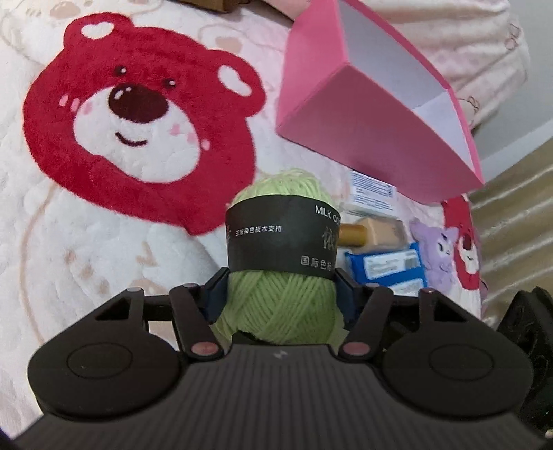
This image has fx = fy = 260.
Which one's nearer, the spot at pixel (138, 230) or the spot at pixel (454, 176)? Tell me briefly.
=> The spot at pixel (138, 230) is closest.
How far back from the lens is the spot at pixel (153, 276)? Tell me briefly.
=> 14.8 cm.
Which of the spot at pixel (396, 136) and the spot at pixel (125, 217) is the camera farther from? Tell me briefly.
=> The spot at pixel (396, 136) lies farther out.
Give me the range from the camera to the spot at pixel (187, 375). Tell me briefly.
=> 4.9 cm from the camera.
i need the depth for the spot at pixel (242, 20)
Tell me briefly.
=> It's 27.2 cm away.
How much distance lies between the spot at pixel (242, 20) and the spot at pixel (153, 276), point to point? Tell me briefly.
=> Estimated: 32.4 cm.
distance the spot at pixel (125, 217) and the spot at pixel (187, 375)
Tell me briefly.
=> I'd say 13.3 cm.
